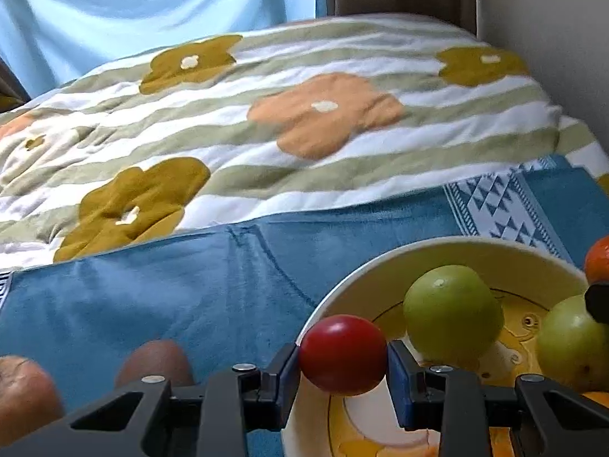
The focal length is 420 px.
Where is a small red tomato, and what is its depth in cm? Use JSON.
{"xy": [343, 355], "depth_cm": 12.8}
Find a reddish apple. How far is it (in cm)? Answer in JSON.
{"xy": [12, 396], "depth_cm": 16.0}
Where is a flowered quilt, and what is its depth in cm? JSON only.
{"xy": [324, 112], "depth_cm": 72.8}
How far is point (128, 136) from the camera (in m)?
0.755
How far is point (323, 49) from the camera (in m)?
0.897
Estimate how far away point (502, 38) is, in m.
1.075
